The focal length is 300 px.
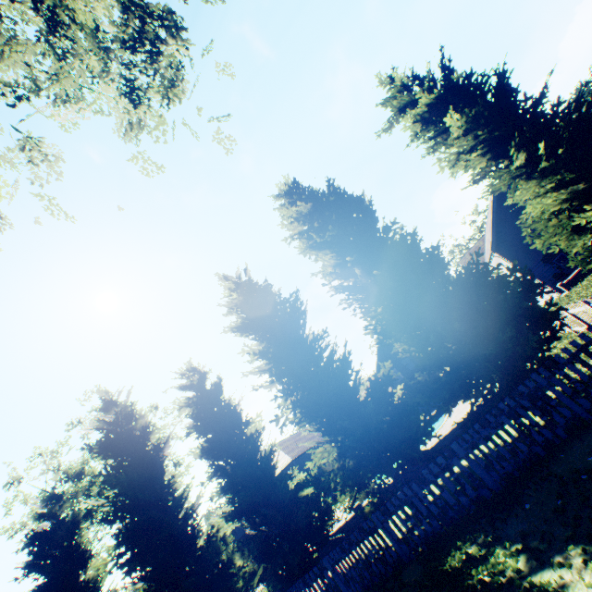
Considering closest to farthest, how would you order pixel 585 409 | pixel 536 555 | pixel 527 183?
pixel 536 555, pixel 585 409, pixel 527 183

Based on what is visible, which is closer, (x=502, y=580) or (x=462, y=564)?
(x=502, y=580)

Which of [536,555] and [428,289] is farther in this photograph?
[428,289]

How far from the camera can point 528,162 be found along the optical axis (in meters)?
9.88

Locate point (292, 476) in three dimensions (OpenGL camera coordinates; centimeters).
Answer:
(-13, -749, -1227)

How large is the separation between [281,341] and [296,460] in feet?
123

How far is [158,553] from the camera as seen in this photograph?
1254 cm

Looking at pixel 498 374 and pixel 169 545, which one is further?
pixel 169 545

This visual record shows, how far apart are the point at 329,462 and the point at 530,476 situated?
595 cm

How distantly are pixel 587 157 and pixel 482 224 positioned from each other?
48.7 meters

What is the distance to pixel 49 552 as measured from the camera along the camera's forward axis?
15953 mm

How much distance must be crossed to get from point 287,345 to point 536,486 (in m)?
8.18

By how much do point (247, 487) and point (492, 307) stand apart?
37.3ft

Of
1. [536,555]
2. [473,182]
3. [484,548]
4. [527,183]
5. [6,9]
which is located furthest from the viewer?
[473,182]

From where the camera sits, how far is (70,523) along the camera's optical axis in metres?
16.7

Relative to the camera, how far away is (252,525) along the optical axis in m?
11.8

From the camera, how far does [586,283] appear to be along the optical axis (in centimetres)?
2158

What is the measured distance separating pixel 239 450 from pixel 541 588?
10625mm

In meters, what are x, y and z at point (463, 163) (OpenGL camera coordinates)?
(6.54, 5.17, -11.54)

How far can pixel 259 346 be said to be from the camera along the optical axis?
12766 millimetres

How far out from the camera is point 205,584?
12070mm

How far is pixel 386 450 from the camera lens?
10.6 metres

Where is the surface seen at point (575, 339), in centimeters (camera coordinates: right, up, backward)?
(1134, -174, -1200)
